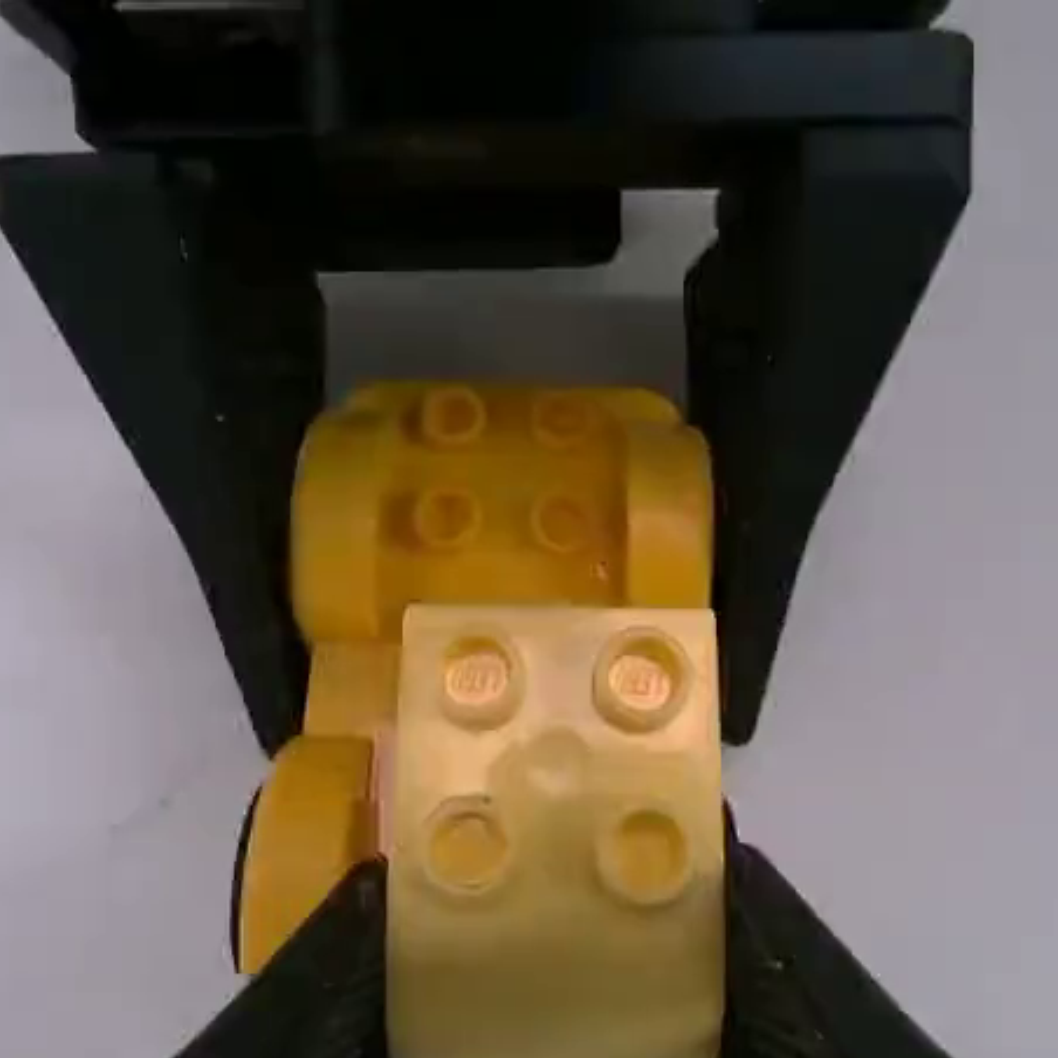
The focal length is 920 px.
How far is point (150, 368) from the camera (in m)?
0.101
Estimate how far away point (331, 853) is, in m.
0.102
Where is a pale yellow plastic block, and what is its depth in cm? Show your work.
Position in the image: (551, 841)
Endpoints: (387, 847), (722, 847)
Span in pixels = 722 - 387 = 335 px
Real span ~ 3.2 cm
Depth = focal length * real span / span in pixels = 920 * 3.2 / 335 = 8.8 cm
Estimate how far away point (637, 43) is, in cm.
9.0
